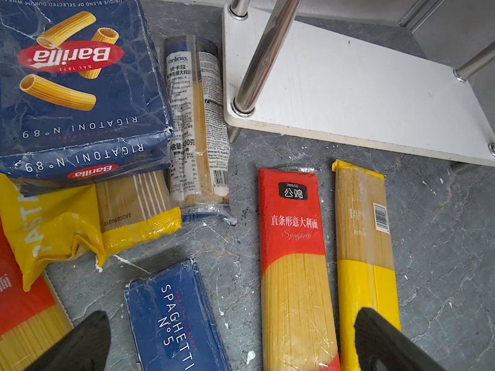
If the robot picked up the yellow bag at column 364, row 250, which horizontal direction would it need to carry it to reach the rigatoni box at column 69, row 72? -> Left.
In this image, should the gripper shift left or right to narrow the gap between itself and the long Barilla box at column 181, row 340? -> Left.
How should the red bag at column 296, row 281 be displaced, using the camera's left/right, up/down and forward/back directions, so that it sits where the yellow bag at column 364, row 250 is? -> Right by 9.8 cm, up by 2.3 cm, forward by 4.0 cm.
